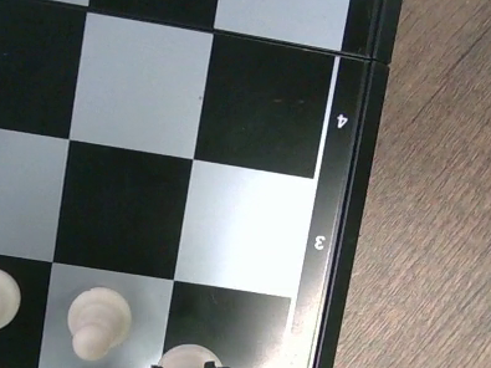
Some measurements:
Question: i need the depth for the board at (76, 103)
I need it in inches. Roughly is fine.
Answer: Somewhere near 5 inches.

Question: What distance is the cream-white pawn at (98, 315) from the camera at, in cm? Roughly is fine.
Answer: About 12 centimeters.

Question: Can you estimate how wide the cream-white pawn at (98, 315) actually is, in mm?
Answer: It's about 15 millimeters across.

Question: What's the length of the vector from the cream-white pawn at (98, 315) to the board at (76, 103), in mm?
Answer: Around 52 millimeters, point to point.

